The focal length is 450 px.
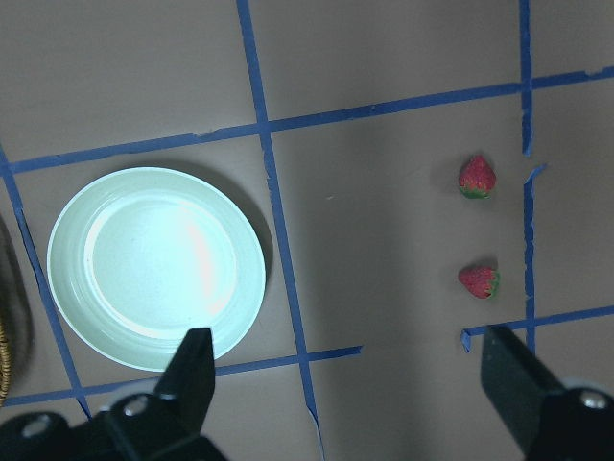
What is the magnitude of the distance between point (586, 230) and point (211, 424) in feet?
1.418

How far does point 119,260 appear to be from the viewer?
0.420 meters

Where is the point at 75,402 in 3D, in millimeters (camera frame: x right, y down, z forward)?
(-249, 181, 466)

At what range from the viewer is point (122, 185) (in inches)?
15.51

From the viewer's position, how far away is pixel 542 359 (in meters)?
0.476

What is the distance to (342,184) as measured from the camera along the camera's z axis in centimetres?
41.5

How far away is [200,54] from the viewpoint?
380 mm

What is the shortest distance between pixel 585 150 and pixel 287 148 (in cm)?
27.7

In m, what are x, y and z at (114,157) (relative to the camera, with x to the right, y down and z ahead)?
(-0.178, -0.064, 0.400)

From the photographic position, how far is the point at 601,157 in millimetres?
419

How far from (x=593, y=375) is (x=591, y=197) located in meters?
0.198

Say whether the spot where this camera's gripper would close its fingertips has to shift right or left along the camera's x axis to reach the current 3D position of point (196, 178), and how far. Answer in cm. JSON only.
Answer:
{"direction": "left", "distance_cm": 11.3}

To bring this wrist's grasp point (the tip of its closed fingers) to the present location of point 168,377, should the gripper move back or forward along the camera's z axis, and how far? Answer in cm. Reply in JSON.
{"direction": "back", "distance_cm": 4.7}

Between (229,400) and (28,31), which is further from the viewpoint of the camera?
(229,400)

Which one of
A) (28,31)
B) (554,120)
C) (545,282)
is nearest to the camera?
(28,31)

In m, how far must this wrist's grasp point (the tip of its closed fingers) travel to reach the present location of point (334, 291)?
0.285

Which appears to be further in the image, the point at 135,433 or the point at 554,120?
the point at 554,120

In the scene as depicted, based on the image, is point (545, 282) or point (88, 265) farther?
point (545, 282)

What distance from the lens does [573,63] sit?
39.4 centimetres

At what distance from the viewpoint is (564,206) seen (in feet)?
1.412

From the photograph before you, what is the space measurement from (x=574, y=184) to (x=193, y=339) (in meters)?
0.413

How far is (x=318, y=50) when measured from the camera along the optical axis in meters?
0.382

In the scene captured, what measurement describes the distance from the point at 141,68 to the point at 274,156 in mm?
134

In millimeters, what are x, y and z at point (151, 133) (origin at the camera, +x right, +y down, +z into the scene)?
(-144, -84, 396)

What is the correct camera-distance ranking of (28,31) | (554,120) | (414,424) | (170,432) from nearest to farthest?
(170,432), (28,31), (554,120), (414,424)

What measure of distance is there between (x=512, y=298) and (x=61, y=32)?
1.573 ft

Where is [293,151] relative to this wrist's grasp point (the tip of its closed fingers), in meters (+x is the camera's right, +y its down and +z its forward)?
(-0.031, -0.109, 0.246)
